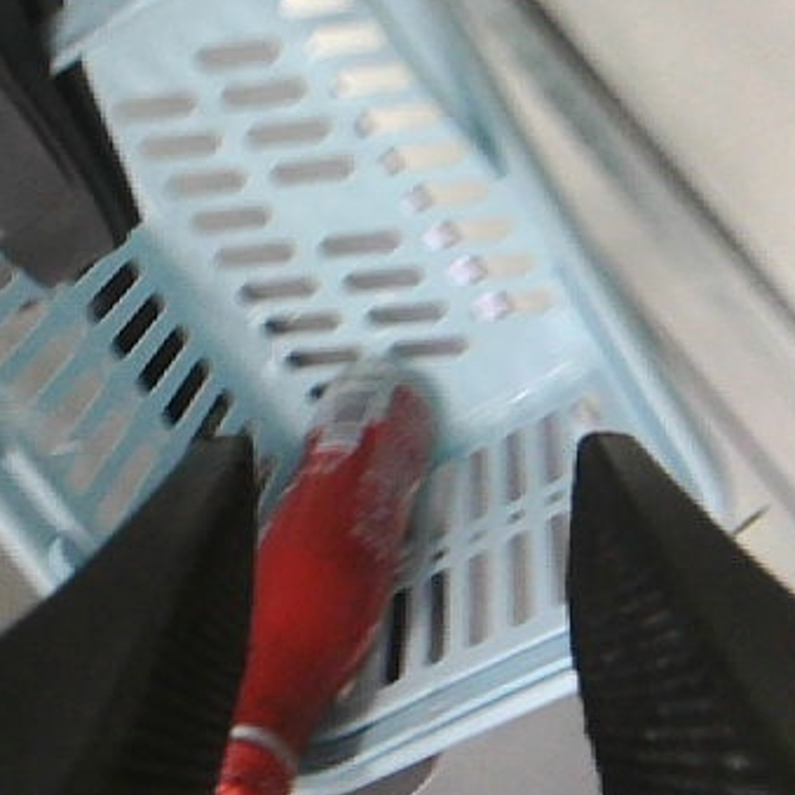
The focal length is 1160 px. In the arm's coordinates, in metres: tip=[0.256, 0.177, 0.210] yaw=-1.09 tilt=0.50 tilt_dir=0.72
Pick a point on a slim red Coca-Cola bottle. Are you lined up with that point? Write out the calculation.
Slim red Coca-Cola bottle: at (345, 528)
Where the gripper would land: (500, 410)
Gap right in the image ≈ -0.051 m
Gap up in the image ≈ -0.039 m
Image right, in the arm's axes = (cos(yaw), sin(yaw)) = (cos(-1.09), sin(-1.09)) = (0.462, -0.887)
Image up, in the arm's axes = (-sin(yaw), cos(yaw)) = (0.887, 0.462)
Move = gap right * image right + gap up * image up = -0.051 * (0.462, -0.887) + (-0.039) * (0.887, 0.462) = (-0.058, 0.027) m
New position = tip + move = (0.256, 0.177) + (-0.058, 0.027) = (0.198, 0.204) m
Length of the move = sqrt((-0.058)^2 + 0.027^2) = 0.064 m
Lined up (within 0.02 m)? 0.064 >= 0.02, so no
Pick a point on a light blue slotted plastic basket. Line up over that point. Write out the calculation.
Light blue slotted plastic basket: at (369, 151)
Where the gripper would land: (500, 410)
Gap right in the image ≈ -0.052 m
Gap up in the image ≈ 0.100 m
Image right, in the arm's axes = (cos(yaw), sin(yaw)) = (cos(-1.09), sin(-1.09)) = (0.462, -0.887)
Image up, in the arm's axes = (-sin(yaw), cos(yaw)) = (0.887, 0.462)
Move = gap right * image right + gap up * image up = -0.052 * (0.462, -0.887) + 0.100 * (0.887, 0.462) = (0.065, 0.092) m
New position = tip + move = (0.256, 0.177) + (0.065, 0.092) = (0.321, 0.269) m
Length of the move = sqrt(0.065^2 + 0.092^2) = 0.113 m
Lined up to begin with (within 0.02 m)? 0.113 >= 0.02, so no
